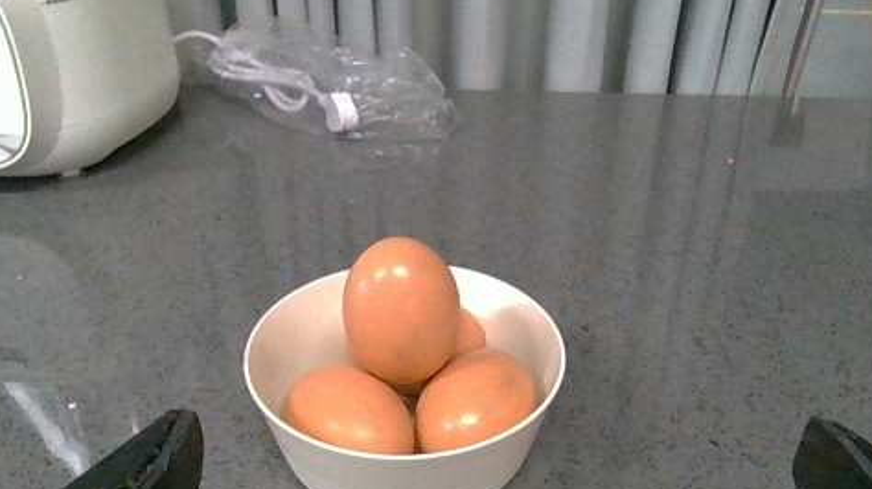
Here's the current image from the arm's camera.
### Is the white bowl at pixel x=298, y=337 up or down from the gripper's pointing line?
down

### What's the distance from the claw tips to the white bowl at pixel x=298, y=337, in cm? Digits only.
21.2

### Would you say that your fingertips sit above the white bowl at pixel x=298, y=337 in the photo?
no

